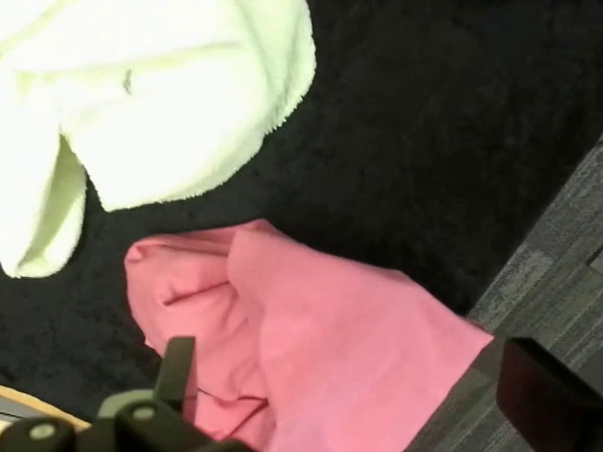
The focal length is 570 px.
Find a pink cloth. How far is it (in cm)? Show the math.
Position in the image: (335, 352)
Opposite edges: (126, 268), (430, 414)
Size in the image = √((430 − 126)² + (414 − 268)²) = 337 px
Physical size ≈ 18.7 cm
Depth = focal length × physical size ÷ size in the image = 570 × 18.7 ÷ 337 = 31.6 cm
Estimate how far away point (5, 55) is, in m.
0.21
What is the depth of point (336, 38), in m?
0.28
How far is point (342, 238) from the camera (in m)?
0.32
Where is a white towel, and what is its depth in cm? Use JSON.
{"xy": [132, 89], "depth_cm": 23.3}
